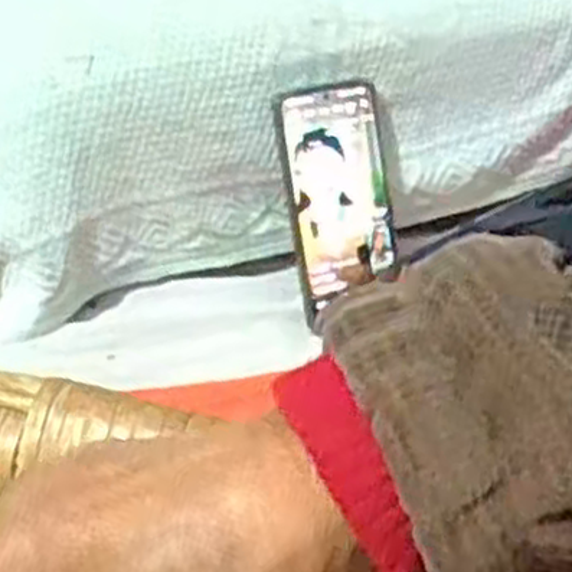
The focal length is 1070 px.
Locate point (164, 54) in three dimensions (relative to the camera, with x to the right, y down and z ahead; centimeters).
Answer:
(-7.9, -15.1, 68.9)

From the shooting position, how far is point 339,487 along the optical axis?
237 millimetres

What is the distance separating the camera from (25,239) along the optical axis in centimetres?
66.5

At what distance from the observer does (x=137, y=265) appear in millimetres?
724

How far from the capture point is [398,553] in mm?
238

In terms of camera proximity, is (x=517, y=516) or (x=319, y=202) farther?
(x=319, y=202)

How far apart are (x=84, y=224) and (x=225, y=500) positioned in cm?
47.1

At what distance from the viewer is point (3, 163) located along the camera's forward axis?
2.156ft

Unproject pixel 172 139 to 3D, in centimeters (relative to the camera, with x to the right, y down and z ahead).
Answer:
(-7.4, -9.6, 69.3)

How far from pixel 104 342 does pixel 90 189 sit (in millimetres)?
100

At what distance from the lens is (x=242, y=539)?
0.780 feet

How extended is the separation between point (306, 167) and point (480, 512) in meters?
0.501

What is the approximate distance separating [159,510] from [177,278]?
1.651 feet

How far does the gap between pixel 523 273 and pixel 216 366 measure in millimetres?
472

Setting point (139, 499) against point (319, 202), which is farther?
point (319, 202)

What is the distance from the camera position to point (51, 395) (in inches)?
13.12

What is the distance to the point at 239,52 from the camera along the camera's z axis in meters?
0.702

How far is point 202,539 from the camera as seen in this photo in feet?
0.778

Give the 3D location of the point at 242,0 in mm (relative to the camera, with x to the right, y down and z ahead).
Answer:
(-29, -193, 724)

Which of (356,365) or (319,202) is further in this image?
(319,202)

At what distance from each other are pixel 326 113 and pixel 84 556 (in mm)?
523
